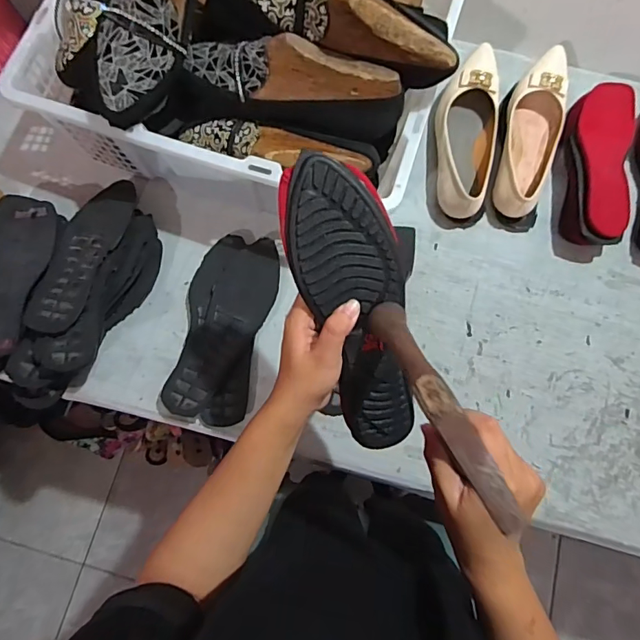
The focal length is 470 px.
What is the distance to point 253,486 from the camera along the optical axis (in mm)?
386

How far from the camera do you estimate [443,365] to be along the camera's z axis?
0.62m

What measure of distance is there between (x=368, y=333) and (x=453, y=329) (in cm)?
30.1

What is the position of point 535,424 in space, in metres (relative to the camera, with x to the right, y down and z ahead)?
(0.276, 0.134, 0.600)

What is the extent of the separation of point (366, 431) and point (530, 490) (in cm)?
13.6

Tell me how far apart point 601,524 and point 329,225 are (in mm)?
515

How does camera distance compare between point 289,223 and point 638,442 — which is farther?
point 638,442

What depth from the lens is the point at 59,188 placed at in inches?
26.53

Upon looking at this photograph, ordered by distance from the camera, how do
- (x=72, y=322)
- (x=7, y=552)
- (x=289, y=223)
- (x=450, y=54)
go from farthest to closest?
(x=7, y=552) > (x=72, y=322) > (x=450, y=54) > (x=289, y=223)

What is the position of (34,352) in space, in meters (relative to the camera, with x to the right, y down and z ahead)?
(-0.332, 0.037, 0.545)

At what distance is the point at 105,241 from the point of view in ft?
1.95

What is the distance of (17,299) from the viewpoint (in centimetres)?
56.9

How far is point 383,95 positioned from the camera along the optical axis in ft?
1.61

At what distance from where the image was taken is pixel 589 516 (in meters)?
0.57

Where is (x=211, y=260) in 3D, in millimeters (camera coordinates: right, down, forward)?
(-147, -81, 636)

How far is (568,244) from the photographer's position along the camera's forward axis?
67.0 cm

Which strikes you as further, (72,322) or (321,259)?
(72,322)

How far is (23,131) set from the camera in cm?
69.7

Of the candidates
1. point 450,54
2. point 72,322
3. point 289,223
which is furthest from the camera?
point 72,322

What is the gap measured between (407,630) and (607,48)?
0.82m

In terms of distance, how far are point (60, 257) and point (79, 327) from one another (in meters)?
0.10

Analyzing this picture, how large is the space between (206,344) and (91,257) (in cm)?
17.9

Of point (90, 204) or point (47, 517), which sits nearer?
point (90, 204)
